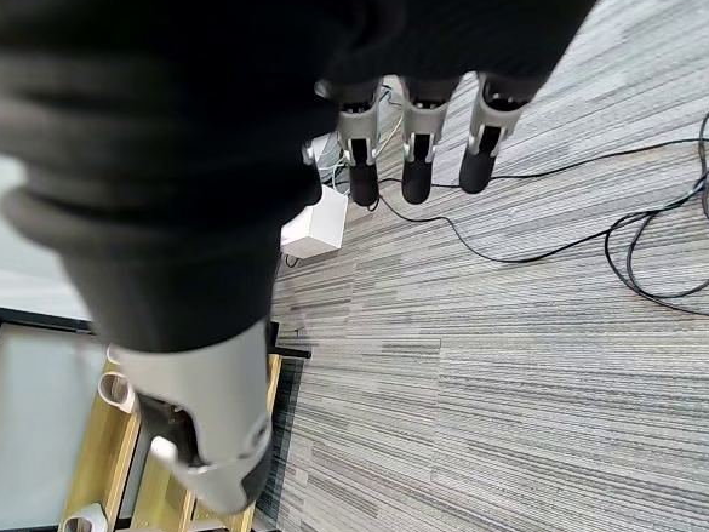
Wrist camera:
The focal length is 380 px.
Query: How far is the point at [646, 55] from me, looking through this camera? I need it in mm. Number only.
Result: 661
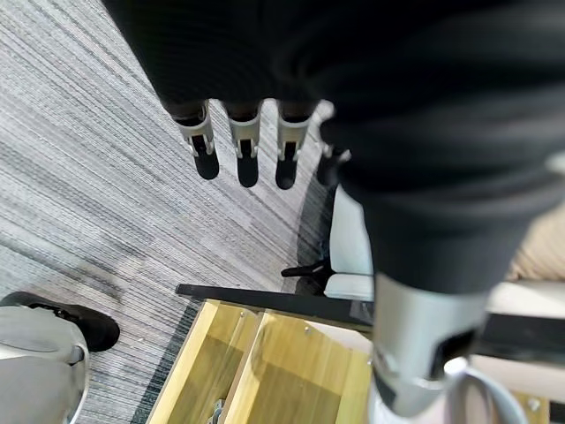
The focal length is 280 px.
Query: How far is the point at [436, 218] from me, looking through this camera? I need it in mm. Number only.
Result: 46
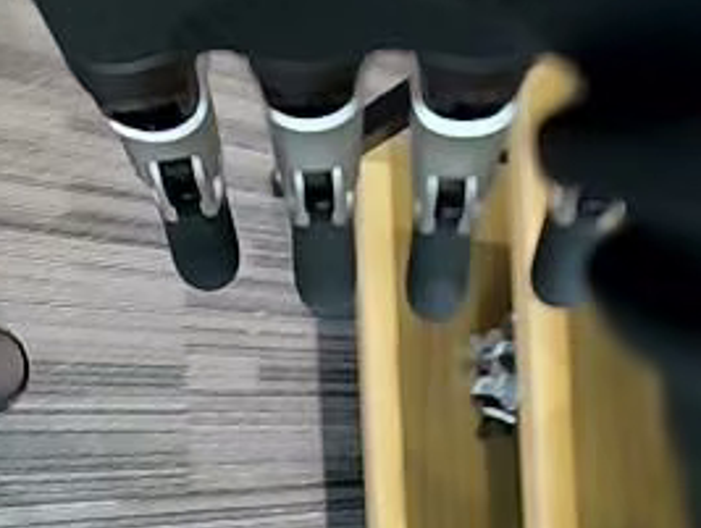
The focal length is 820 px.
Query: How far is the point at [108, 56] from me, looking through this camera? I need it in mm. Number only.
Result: 103
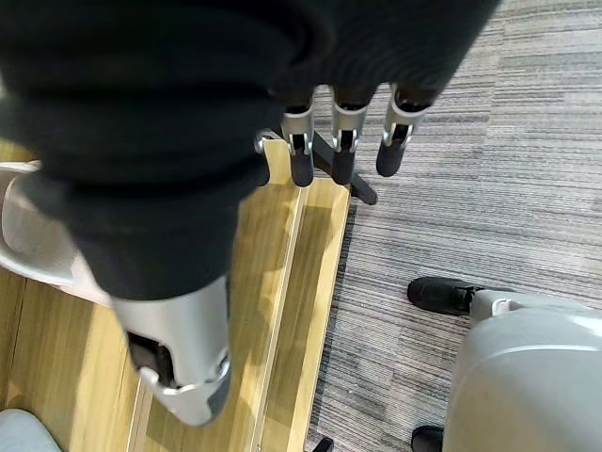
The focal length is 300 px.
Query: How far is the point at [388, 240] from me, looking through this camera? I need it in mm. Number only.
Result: 589
